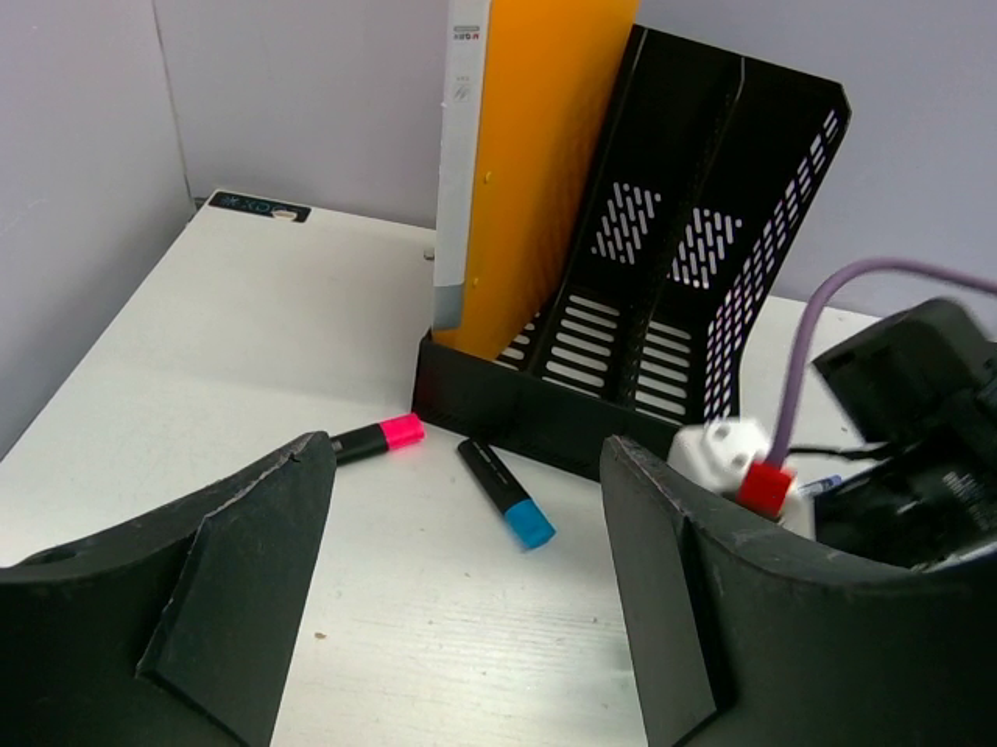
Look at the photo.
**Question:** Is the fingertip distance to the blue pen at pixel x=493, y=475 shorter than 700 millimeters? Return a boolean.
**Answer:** true

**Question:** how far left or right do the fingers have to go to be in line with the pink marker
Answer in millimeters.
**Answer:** Should be 71 millimeters left.

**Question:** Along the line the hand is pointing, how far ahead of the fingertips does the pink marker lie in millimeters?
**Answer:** About 193 millimeters, forward only.

